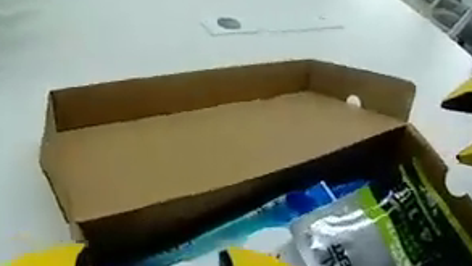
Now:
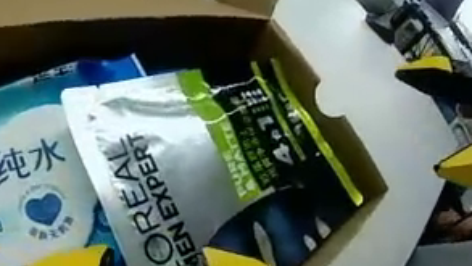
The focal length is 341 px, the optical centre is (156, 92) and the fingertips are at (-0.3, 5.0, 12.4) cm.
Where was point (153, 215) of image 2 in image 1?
out of view
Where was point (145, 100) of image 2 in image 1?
[338, 217]
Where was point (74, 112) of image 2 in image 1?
[298, 235]
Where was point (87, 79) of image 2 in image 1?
[297, 207]
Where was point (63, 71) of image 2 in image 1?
[278, 203]
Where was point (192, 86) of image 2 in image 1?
[365, 199]
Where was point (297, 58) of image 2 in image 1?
[430, 153]
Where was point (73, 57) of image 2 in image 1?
[282, 191]
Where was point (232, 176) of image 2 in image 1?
[395, 259]
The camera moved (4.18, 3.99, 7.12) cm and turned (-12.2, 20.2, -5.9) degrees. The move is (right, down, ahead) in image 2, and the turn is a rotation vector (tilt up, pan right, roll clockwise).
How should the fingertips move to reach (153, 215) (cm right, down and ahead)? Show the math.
In image 1: out of view, so can't triangulate
Depth by eye ≈ 13.0 cm
Right of the camera ≈ -0.1 cm
Down from the camera ≈ 4.9 cm
Offset = (right, down, depth) - fingertips = (-0.1, 4.9, 13.0) - (-0.3, 5.0, 12.4) = (0.2, -0.1, 0.6) cm
Between the fingers? maybe
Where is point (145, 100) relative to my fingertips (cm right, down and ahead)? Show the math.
In image 1: (338, 217)
Lens distortion: too large to triangulate
Depth by eye ≈ 15.9 cm
Right of the camera = (x - centre x) * depth / focal length = (145 - 156) * 15.9 / 341 = -0.5 cm
Down from the camera = (y - centre y) * depth / focal length = (100 - 92) * 15.9 / 341 = 0.4 cm
Offset = (right, down, depth) - fingertips = (-0.5, 0.4, 15.9) - (-0.3, 5.0, 12.4) = (-0.2, -4.6, 3.5) cm
Between the fingers? no
